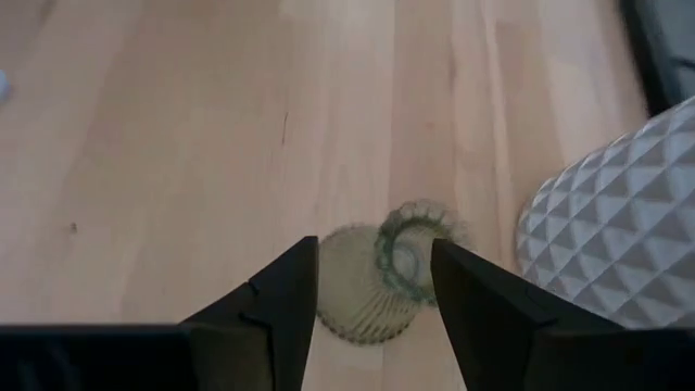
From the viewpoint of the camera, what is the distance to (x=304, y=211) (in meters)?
0.22

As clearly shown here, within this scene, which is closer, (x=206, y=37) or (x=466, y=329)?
(x=466, y=329)

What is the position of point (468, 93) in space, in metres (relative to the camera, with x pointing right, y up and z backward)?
(0.097, 0.079, -0.278)

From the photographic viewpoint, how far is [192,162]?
0.21m

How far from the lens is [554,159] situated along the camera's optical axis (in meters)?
0.27

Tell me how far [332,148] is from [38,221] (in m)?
0.17

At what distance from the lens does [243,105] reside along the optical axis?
0.764 feet

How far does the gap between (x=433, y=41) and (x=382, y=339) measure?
9.18 inches

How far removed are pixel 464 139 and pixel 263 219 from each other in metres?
0.16

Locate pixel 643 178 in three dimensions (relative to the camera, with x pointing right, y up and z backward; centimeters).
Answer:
(13.3, 0.7, -15.5)

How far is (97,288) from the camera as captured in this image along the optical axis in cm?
17.9

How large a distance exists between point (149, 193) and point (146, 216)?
0.045ft

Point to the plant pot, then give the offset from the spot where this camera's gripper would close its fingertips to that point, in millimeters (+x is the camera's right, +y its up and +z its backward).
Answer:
[619, 227], offset (117, 3, -53)

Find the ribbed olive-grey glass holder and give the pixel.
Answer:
[382, 276]

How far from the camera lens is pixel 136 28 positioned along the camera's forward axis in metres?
0.24

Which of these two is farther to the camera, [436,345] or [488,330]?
[436,345]

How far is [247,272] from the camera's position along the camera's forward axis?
0.644 feet

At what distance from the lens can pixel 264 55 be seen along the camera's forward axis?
0.25 meters
